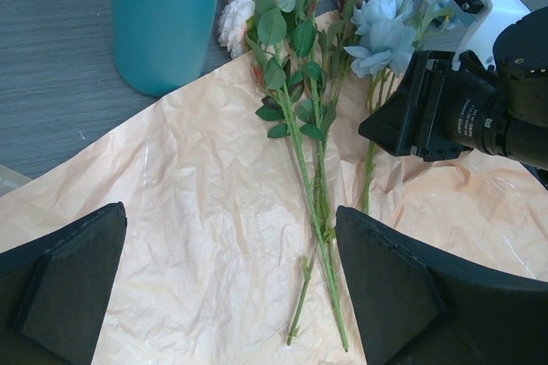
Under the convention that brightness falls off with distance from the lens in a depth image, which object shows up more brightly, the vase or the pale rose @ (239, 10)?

the vase

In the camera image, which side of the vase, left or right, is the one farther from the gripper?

left

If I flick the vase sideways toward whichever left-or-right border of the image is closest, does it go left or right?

left

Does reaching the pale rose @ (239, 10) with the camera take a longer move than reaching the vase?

yes

